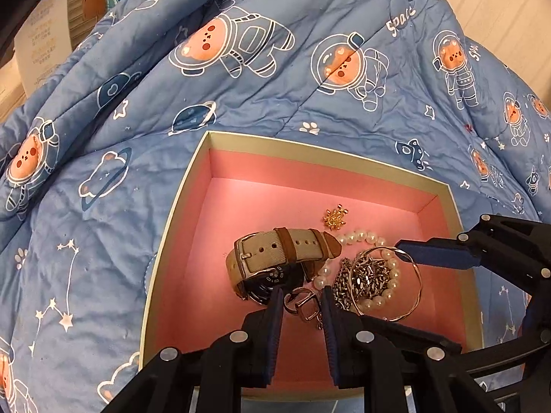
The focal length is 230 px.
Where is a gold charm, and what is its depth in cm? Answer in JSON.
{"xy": [334, 215], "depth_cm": 17.8}
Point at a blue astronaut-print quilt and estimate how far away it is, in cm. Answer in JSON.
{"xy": [368, 66], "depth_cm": 20.8}
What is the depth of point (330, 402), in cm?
11.9
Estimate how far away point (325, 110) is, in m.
0.23
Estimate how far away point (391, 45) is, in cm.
20.0
